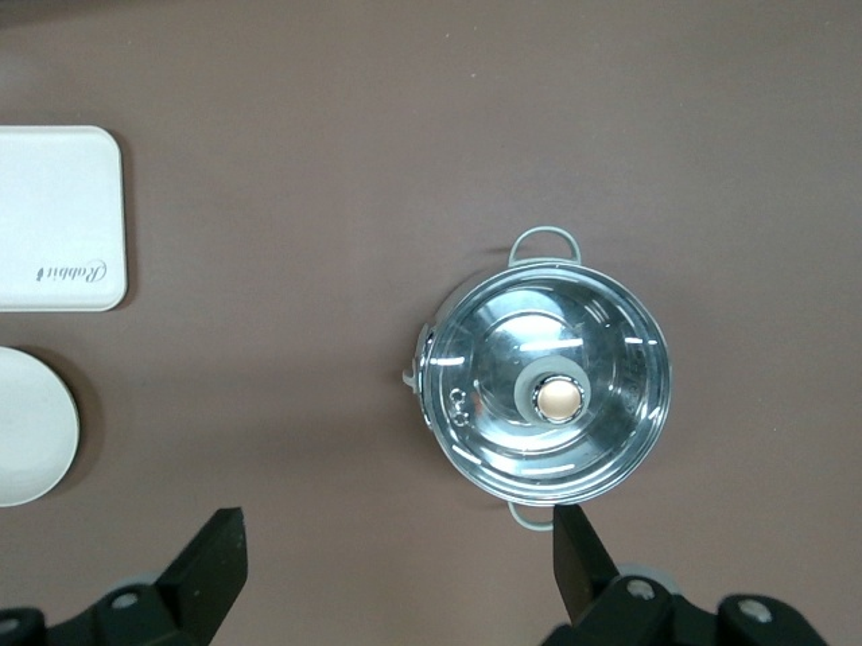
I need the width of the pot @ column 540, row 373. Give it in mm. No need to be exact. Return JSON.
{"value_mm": 252}
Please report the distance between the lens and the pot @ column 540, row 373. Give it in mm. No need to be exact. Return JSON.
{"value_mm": 477}
